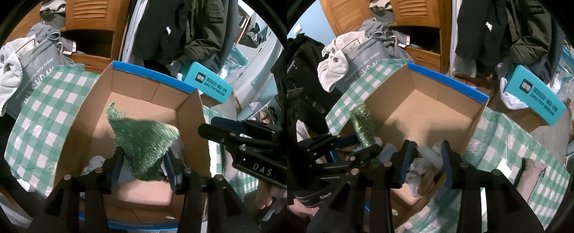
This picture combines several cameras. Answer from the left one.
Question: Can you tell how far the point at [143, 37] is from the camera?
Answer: The camera is 41.3 cm from the point at [143, 37].

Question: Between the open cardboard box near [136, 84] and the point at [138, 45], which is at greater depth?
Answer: The point at [138, 45], by depth.

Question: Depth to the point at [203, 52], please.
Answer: The camera is 39.1 cm from the point at [203, 52].

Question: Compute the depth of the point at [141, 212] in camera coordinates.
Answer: That's 16.9 cm.

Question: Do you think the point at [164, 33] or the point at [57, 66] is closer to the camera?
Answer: Should be the point at [57, 66].

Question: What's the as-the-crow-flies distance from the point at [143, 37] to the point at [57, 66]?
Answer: 40.8 cm

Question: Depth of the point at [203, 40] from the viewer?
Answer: About 36.4 cm from the camera.

